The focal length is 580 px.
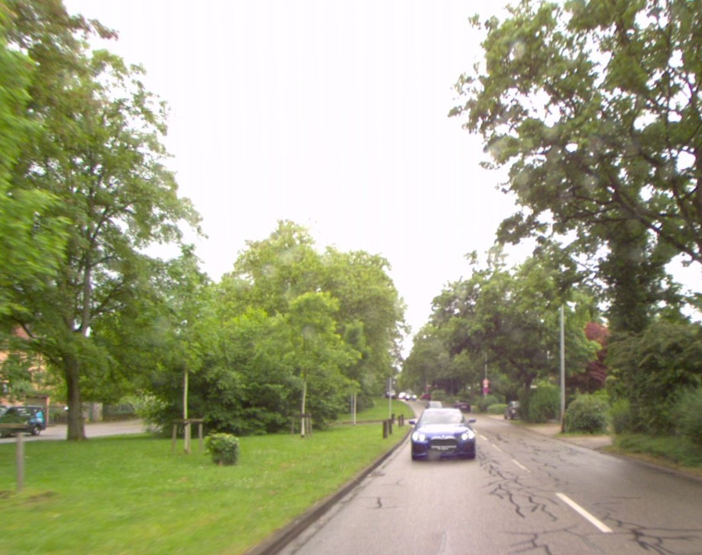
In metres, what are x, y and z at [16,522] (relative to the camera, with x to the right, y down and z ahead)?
(-4.26, 3.19, 7.80)

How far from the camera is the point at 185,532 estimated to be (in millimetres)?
7009

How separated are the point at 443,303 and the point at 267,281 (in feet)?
56.2

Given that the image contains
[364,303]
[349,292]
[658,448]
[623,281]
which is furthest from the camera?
[364,303]

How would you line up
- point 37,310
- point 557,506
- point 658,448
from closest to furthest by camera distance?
point 557,506
point 658,448
point 37,310

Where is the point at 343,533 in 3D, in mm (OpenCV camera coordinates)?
(-95, 3431, 7492)

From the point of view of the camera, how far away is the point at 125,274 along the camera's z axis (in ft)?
84.6

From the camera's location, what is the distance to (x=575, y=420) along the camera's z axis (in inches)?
1031

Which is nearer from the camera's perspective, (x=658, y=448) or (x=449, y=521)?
(x=449, y=521)

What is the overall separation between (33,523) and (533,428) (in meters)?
29.6

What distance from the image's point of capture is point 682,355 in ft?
51.6

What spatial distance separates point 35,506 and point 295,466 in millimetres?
6038

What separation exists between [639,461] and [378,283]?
3458 cm

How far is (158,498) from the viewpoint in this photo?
957 centimetres

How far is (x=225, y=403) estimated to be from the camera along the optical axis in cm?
2949

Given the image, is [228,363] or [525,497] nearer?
[525,497]

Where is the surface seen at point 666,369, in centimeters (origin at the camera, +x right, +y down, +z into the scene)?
(982, 266, 1652)

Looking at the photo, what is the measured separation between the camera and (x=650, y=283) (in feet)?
65.7

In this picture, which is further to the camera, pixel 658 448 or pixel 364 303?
pixel 364 303

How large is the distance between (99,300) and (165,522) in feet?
88.3

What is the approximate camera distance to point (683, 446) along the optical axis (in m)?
14.1

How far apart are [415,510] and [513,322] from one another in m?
28.6

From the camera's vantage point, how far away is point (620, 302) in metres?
20.2
